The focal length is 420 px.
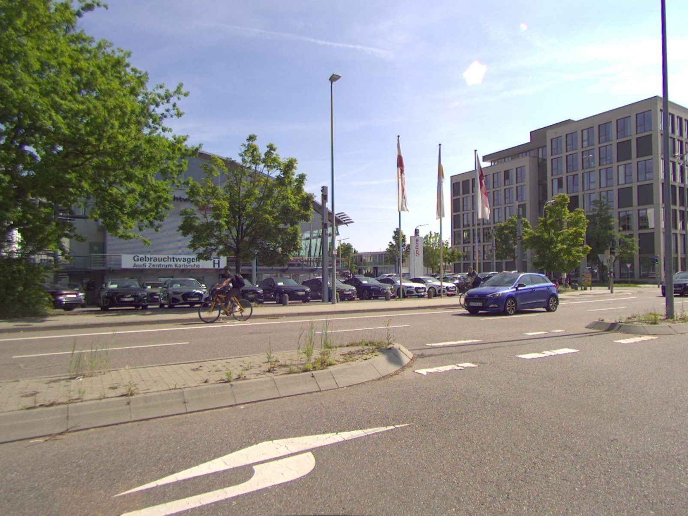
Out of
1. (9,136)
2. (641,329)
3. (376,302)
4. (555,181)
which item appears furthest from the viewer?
(555,181)

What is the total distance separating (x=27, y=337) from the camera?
9.29 m

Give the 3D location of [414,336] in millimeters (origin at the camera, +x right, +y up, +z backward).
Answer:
(1454, -1566, -8810)

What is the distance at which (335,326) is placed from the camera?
1074 centimetres

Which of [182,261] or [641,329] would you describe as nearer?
[641,329]

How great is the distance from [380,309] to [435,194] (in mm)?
11101

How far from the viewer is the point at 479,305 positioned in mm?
15784

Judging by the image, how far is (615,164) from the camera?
69.0 m

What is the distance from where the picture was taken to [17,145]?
15.9 meters

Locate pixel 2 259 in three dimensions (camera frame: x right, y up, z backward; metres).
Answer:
(-11.77, -0.05, -14.16)

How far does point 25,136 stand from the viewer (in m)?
15.7

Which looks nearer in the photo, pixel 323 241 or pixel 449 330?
pixel 449 330

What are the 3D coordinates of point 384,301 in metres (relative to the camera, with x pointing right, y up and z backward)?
(1.87, -1.92, -19.73)

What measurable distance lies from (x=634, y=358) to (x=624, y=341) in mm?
1705

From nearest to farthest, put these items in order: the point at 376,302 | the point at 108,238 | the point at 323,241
1. the point at 376,302
2. the point at 323,241
3. the point at 108,238

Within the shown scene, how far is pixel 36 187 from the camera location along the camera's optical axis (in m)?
15.1

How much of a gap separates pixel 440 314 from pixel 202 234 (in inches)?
424

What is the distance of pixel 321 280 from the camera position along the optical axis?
22.4 meters

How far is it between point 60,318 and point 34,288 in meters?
3.51

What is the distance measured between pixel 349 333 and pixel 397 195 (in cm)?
1490

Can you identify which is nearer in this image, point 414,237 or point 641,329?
point 641,329

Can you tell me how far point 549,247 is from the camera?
98.4 feet

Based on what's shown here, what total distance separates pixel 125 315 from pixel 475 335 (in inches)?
422
